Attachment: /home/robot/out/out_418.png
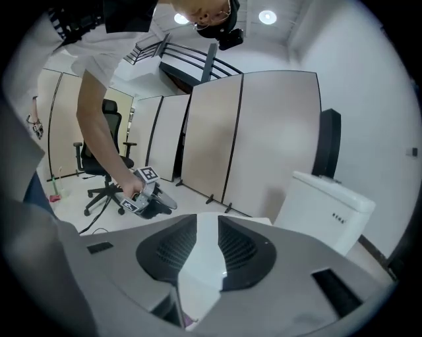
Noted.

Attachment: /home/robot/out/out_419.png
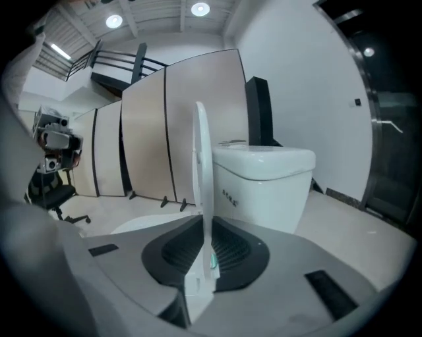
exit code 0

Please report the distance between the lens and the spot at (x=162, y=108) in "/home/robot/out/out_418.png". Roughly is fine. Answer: 1.8 meters
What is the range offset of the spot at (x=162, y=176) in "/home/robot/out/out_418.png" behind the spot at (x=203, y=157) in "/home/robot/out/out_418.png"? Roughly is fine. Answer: 0.4 meters
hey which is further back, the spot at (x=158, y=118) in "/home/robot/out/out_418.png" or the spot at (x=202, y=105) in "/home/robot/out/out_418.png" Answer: the spot at (x=158, y=118) in "/home/robot/out/out_418.png"
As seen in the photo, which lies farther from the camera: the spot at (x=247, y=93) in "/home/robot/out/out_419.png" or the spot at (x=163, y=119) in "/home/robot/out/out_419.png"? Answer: the spot at (x=163, y=119) in "/home/robot/out/out_419.png"
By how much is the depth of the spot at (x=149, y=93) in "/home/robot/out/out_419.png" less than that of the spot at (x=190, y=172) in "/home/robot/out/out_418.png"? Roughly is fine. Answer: 0.6 meters
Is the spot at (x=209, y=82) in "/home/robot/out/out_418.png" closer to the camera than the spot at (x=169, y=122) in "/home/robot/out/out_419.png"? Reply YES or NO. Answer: NO
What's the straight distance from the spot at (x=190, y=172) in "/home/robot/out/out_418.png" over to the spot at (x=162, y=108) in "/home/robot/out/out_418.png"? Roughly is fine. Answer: 1.5 meters
